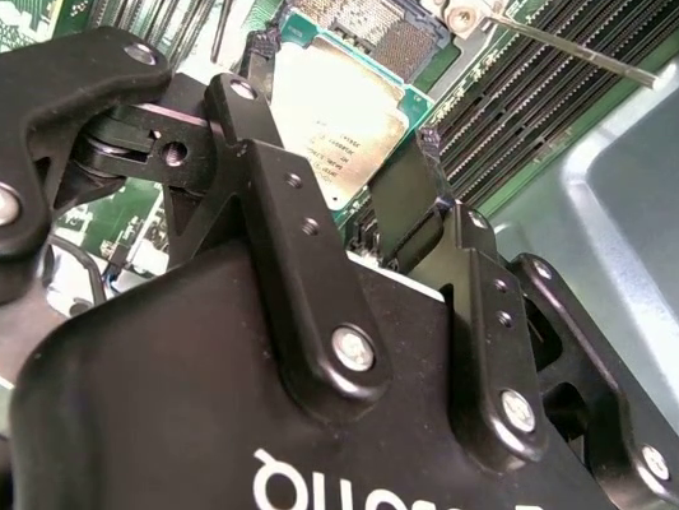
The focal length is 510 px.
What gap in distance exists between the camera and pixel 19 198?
0.204 ft

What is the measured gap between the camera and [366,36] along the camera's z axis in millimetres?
164

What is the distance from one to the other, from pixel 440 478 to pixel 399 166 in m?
0.107

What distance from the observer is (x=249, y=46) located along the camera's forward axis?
0.435ft

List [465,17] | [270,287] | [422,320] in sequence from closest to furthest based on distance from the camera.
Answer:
[270,287] → [422,320] → [465,17]

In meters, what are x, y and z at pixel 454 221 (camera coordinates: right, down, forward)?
(0.029, -0.009, 0.131)

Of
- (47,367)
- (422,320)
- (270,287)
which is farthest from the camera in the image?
(422,320)

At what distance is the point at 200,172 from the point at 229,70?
6.9cm

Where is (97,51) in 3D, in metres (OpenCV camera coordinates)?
(-0.048, -0.040, 0.096)

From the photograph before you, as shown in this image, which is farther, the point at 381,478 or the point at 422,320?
the point at 422,320

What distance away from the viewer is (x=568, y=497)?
0.275ft

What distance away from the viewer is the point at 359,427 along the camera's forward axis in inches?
2.75

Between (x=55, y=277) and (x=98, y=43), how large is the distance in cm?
20.0

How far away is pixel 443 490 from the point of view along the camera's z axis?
70 mm

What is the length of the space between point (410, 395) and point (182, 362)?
0.036m

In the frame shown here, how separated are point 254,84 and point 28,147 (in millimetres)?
63

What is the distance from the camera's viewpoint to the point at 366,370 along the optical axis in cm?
6.9

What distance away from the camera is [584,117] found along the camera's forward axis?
0.604 ft

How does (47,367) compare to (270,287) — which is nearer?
(47,367)

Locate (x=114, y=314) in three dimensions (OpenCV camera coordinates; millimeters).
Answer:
(-29, 8, 62)

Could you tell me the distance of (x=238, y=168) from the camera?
0.313ft

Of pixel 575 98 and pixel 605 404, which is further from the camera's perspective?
pixel 575 98
